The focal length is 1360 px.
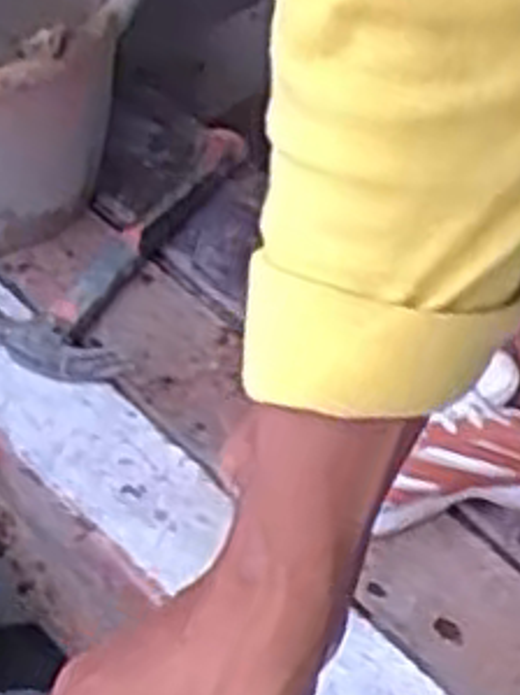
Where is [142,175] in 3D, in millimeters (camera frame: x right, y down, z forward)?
(-94, -136, 1122)

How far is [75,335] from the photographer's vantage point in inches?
38.45

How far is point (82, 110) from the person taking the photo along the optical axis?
3.227 feet

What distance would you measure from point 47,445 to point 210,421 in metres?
0.112

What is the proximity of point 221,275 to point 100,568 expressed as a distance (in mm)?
269

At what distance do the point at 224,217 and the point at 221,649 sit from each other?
26.94 inches

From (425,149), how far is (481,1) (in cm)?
4.0

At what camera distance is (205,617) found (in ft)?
1.374

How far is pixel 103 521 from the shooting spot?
2.915 feet

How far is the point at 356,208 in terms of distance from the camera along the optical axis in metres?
0.397

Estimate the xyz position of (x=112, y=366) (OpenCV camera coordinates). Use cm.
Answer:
(-10.4, 1.4, 96.5)

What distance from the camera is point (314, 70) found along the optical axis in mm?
388

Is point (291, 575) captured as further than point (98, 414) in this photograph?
No

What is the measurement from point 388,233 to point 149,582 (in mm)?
520

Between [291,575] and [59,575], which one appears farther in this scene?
[59,575]

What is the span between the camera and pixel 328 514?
413 millimetres

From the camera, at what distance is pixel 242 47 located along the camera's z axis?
49.74 inches

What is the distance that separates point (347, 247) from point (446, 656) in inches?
19.54

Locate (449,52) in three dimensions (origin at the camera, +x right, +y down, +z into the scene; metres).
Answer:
(0.049, -0.076, 0.370)

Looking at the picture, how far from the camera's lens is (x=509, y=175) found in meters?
0.385
